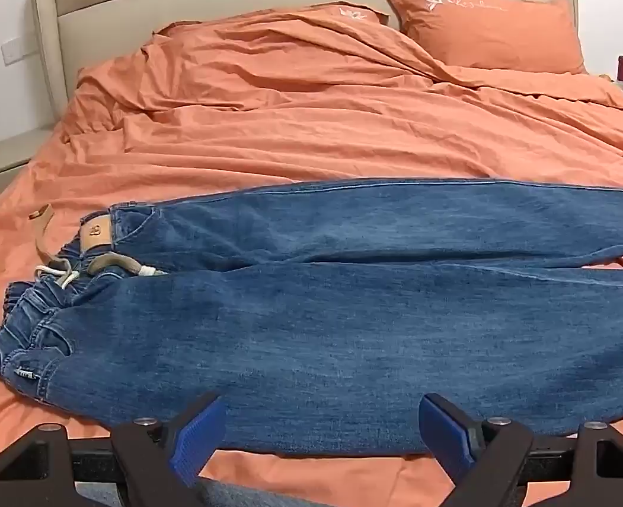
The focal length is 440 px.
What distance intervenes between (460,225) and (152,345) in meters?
0.40

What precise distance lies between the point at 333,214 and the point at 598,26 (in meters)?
1.70

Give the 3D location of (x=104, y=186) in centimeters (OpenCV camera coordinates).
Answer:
(-33.5, -11.4, 65.5)

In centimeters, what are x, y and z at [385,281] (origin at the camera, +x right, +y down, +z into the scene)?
(7.4, 2.8, 43.3)

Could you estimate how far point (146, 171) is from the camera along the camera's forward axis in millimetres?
666

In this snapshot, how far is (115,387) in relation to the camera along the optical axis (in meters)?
0.32

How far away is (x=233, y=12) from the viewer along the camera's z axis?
3.925 ft

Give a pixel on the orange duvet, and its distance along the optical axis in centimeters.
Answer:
(319, 124), 83.6 centimeters

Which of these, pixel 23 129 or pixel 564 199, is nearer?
pixel 564 199

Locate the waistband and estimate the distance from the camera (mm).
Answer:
(41, 314), 391 mm

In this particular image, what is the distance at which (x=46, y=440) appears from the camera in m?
0.08

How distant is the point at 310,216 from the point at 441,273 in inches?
8.32

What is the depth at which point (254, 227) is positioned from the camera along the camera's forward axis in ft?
1.79

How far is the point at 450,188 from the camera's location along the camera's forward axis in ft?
2.00

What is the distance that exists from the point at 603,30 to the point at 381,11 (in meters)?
1.04

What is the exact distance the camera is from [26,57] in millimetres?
1253

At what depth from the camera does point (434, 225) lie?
55.5 cm

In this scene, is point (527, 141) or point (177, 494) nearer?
point (177, 494)

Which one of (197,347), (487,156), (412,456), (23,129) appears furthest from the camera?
(23,129)
